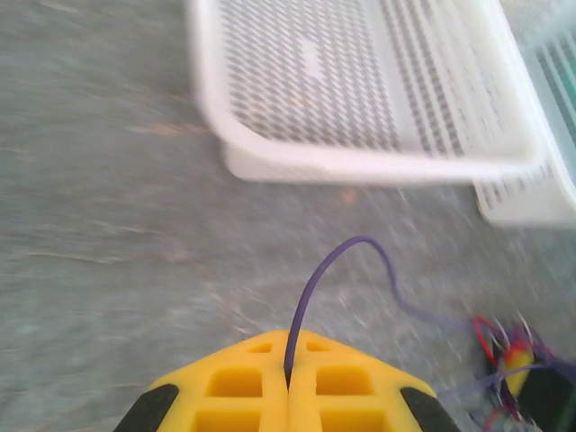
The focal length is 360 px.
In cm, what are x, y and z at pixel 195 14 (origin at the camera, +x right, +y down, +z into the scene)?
(-4.8, -10.9, 19.0)

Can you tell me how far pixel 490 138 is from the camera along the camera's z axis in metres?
0.294

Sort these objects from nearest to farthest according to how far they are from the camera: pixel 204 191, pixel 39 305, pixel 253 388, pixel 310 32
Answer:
pixel 253 388
pixel 39 305
pixel 204 191
pixel 310 32

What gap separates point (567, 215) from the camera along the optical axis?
278 mm

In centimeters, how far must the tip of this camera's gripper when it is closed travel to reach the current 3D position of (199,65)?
14.9

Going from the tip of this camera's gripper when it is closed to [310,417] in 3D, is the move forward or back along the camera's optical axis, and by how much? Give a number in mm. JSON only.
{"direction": "back", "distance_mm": 38}

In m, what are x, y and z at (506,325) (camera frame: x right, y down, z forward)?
(0.212, 0.103, 0.334)

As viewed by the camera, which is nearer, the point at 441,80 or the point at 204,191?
the point at 204,191

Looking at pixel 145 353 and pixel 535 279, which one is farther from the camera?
pixel 535 279

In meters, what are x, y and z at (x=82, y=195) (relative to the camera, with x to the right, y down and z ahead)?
(-0.136, -0.014, 0.237)

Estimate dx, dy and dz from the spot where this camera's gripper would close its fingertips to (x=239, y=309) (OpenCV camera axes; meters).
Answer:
(-0.032, 0.030, 0.156)

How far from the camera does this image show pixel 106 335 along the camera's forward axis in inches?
8.45

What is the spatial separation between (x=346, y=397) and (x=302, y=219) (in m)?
0.234

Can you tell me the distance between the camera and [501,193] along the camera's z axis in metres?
0.337

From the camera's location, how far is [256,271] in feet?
0.864

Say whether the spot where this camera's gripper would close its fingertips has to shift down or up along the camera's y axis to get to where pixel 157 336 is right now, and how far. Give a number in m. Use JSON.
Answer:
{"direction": "down", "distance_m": 0.041}

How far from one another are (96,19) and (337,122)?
22.1cm

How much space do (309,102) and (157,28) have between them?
0.147 meters

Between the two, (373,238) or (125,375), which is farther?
(373,238)

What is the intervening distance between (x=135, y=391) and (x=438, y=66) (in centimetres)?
37.1

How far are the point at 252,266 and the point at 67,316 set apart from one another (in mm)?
121

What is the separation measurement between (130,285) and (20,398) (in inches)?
3.11

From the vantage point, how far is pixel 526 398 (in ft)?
0.870

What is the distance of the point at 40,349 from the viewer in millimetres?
200

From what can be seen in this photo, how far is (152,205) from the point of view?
0.252m

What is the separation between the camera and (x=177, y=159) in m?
0.271

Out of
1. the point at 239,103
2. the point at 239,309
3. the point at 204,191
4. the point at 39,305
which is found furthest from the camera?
the point at 239,103
